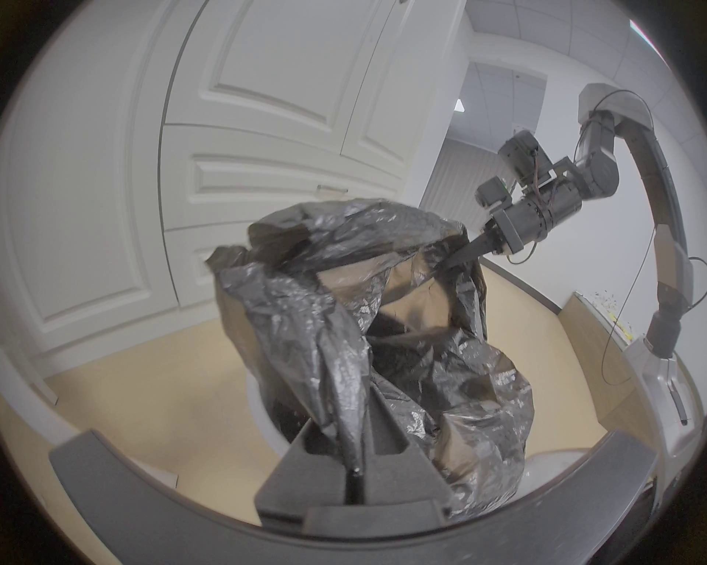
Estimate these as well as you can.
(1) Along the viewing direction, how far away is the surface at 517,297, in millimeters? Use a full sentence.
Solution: The surface at 517,297 lies at roughly 1402 millimeters from the camera.
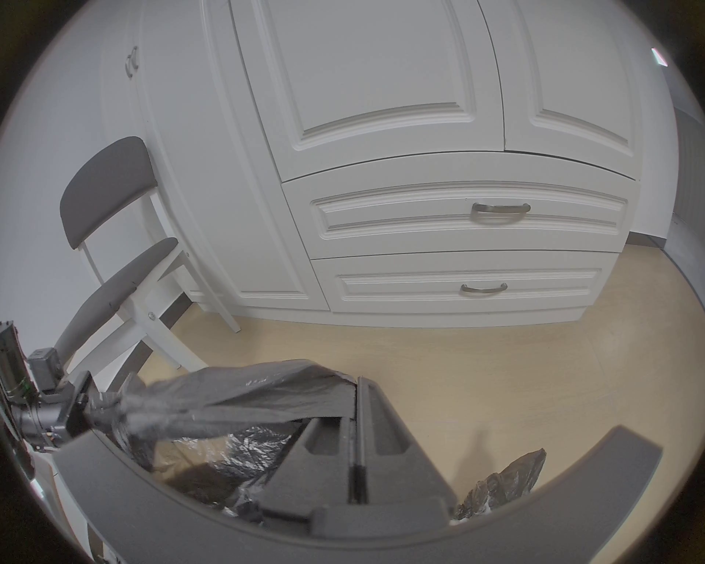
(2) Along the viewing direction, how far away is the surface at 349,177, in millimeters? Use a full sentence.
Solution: The surface at 349,177 lies at roughly 301 millimeters from the camera.
